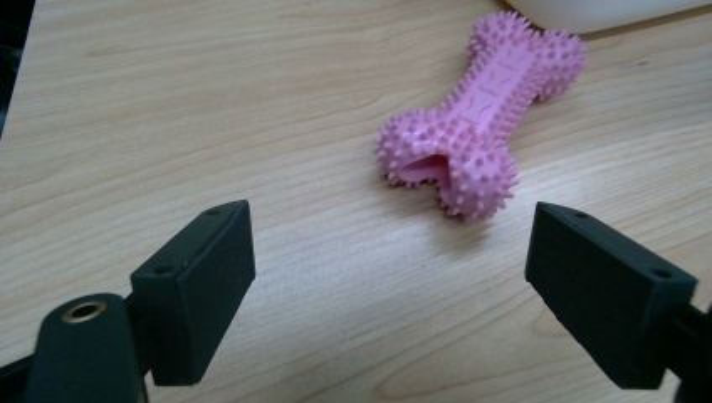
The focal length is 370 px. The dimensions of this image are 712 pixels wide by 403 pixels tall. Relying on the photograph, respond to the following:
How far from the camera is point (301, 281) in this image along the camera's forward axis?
14.0cm

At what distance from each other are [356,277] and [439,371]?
0.044 metres

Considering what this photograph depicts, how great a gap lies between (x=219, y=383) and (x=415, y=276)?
0.258ft

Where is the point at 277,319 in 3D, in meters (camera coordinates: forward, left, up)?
(0.133, 0.029, -0.043)

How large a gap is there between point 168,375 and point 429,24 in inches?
9.10

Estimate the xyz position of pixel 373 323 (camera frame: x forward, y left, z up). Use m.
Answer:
(0.132, -0.006, -0.044)

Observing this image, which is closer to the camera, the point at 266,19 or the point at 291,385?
the point at 291,385

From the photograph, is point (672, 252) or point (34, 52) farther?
point (34, 52)

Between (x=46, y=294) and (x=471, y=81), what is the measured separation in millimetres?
190

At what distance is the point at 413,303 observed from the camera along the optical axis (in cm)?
13.6

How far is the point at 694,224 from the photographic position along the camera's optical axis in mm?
151

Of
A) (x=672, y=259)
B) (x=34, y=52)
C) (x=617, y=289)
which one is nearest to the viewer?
(x=617, y=289)

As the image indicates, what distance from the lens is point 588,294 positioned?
3.02 inches

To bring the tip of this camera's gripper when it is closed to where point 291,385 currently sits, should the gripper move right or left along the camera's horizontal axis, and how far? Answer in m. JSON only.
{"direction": "left", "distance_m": 0.031}

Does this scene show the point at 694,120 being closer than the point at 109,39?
Yes

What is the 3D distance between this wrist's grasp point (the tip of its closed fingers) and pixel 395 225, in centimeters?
4.0

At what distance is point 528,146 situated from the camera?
175 mm

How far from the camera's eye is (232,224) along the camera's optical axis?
8.6cm

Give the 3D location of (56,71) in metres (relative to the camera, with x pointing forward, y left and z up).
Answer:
(0.206, 0.171, 0.075)

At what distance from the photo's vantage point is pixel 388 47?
0.709 ft

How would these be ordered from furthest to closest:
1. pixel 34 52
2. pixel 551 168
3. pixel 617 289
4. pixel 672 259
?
pixel 34 52, pixel 551 168, pixel 672 259, pixel 617 289

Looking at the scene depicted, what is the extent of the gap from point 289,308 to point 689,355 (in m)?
0.110

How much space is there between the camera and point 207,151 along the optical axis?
6.86 inches

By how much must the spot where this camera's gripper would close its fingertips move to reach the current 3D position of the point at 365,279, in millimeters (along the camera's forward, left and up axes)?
(27, 6, -22)

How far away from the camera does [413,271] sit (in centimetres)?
14.2

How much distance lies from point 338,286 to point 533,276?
7.0 centimetres

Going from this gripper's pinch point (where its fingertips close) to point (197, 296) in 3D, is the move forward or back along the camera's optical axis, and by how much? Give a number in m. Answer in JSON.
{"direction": "back", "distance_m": 0.044}
